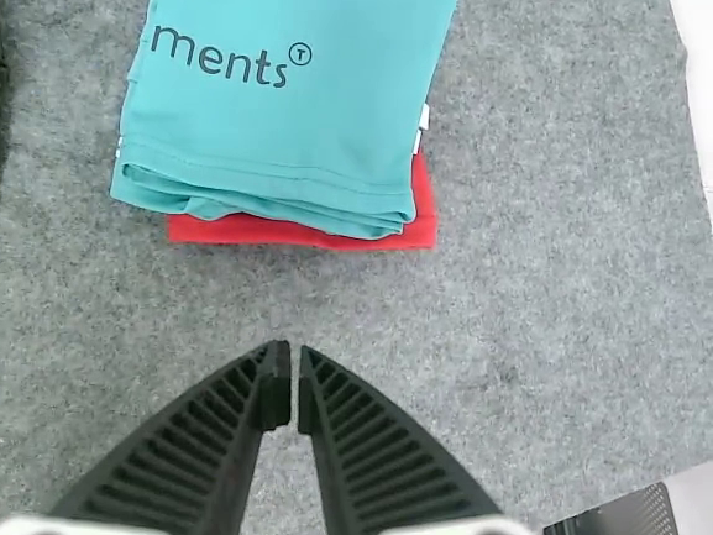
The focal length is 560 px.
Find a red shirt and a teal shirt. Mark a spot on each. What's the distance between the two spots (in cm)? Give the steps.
Red shirt: at (293, 230), depth ≈ 27.9 cm
Teal shirt: at (293, 94), depth ≈ 27.3 cm
Offset in the image plane ≈ 6.6 cm
Depth offset = 27.9 − 27.3 = 0.6 cm
Straight-line distance = √(offset in the image plane² + depth offset²) = √(6.6² + 0.6²) = 6.6 cm
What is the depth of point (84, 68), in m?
0.28
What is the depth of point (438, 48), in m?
0.29
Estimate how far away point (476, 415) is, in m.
0.34
